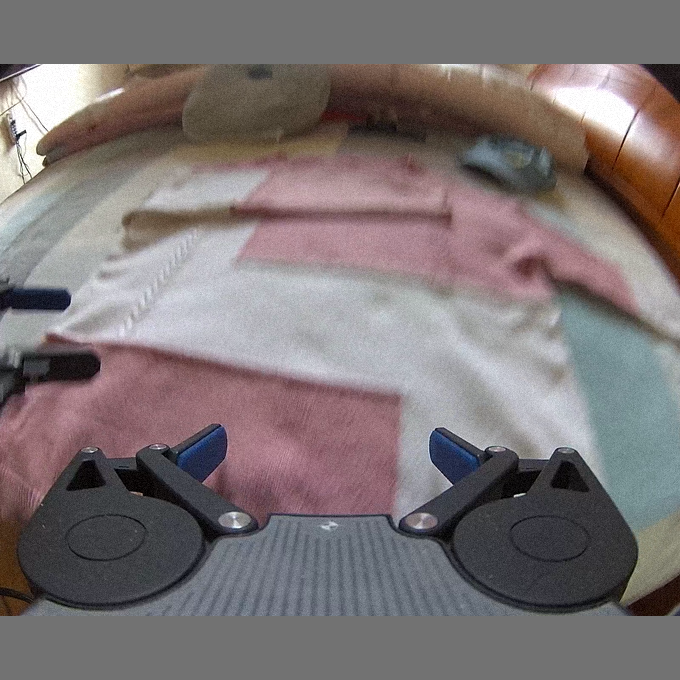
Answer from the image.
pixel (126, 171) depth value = 44.0 cm
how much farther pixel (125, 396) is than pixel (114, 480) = 10.7 cm
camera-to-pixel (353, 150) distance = 44.7 cm
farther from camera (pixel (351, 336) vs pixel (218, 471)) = pixel (351, 336)
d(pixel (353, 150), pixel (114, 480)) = 54.5 cm
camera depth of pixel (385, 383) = 18.3 cm
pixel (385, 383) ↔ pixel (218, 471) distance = 10.5 cm
